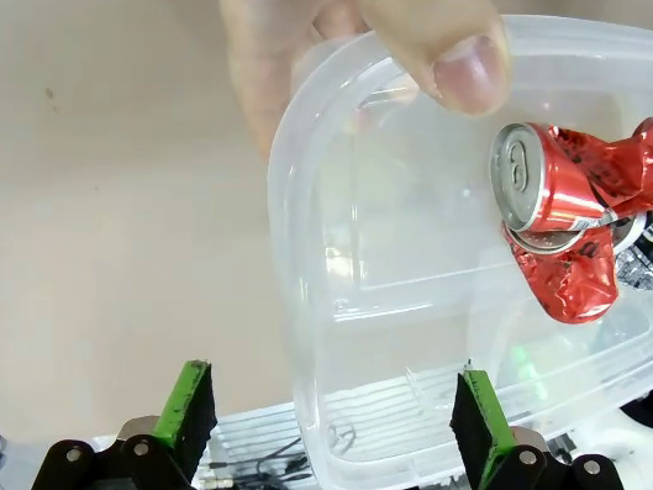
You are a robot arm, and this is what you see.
Prompt: The point at 589,9 and the point at 214,359: how much farther off is the second one? Measure in cm. Round it. Digits only.
Response: 14

Prompt: If you measured straight from the red cans at 582,200 to the point at 14,249 with a ruler, what would you get? Measure in cm. Round it. Digits only.
Response: 45

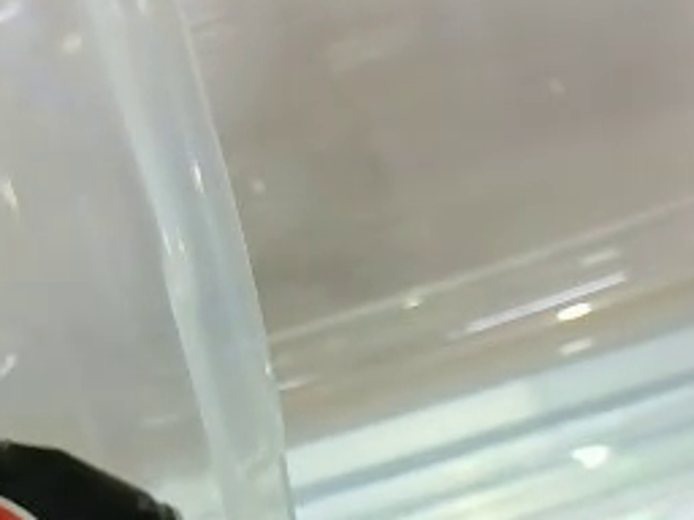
Prompt: If you measured straight from the point at 405,269 to the point at 351,36 with a ruler, what would you get? Measure in cm. Round it. Digits only.
Response: 9

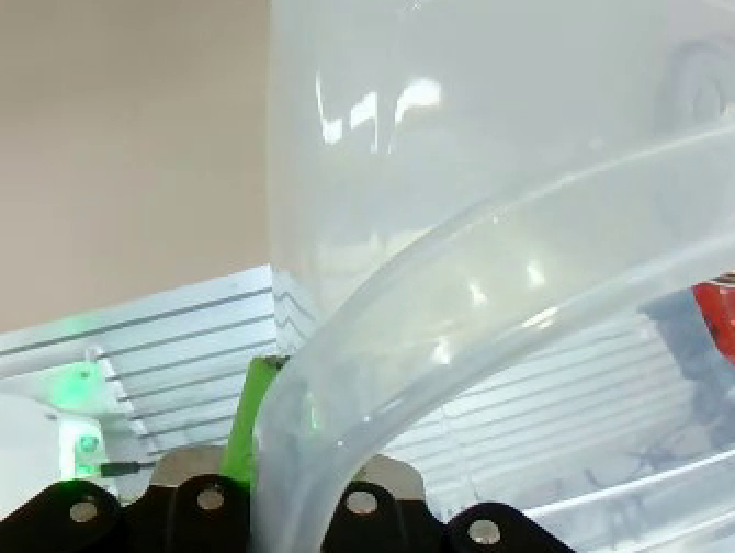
Prompt: If you measured straight from the point at 12,505 to the point at 200,529 with a ruler, what would you get? Measure in cm. Round it. Digits only.
Response: 56

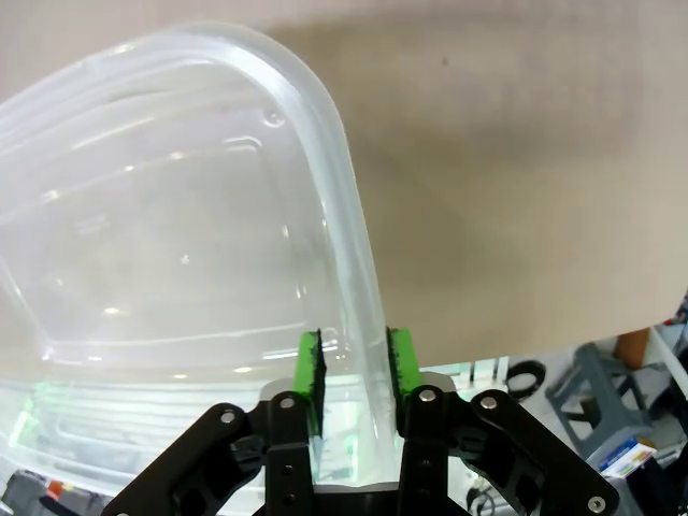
Prompt: If you measured straight from the point at 399,86 to the point at 122,188 with a ruler, what would you get? Measure in cm. Round it. Digits only.
Response: 14

